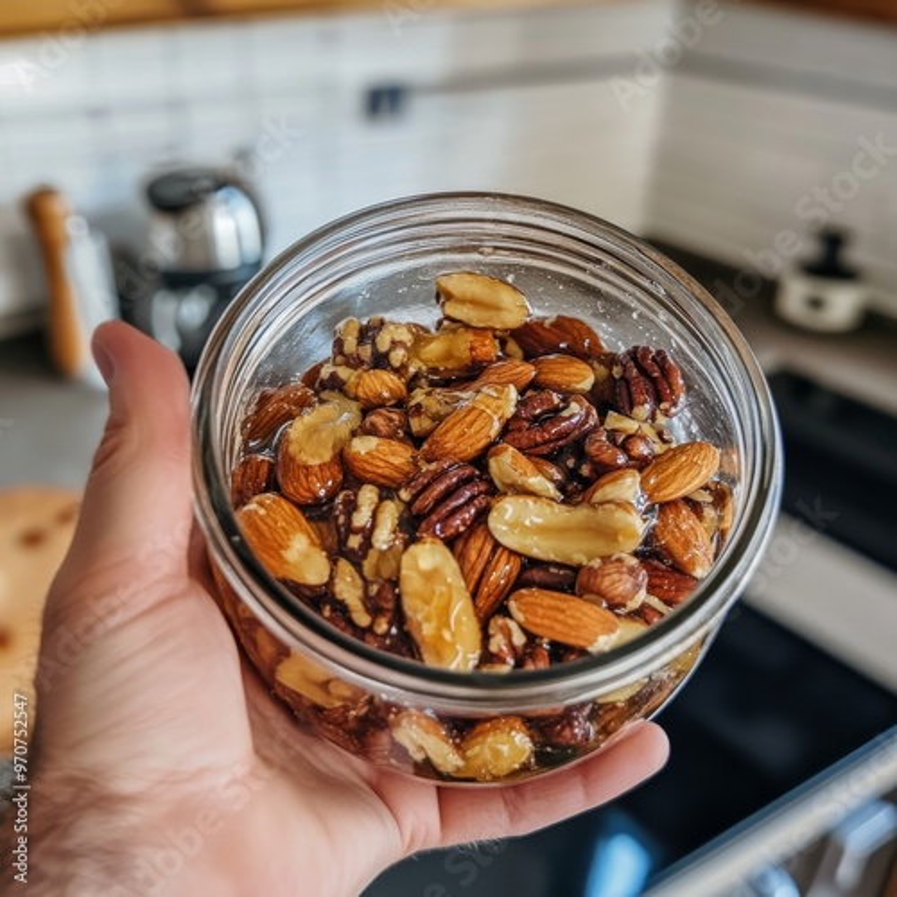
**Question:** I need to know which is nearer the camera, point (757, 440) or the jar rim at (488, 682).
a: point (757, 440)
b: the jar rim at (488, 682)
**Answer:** b: the jar rim at (488, 682)

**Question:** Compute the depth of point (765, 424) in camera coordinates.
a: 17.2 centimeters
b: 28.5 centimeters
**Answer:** b: 28.5 centimeters

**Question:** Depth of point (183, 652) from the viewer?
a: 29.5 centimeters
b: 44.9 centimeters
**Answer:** a: 29.5 centimeters

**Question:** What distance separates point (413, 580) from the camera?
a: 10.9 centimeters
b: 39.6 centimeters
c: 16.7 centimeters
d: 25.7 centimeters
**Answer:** d: 25.7 centimeters

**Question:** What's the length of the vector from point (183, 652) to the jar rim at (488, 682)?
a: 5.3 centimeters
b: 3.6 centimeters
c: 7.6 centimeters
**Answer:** c: 7.6 centimeters

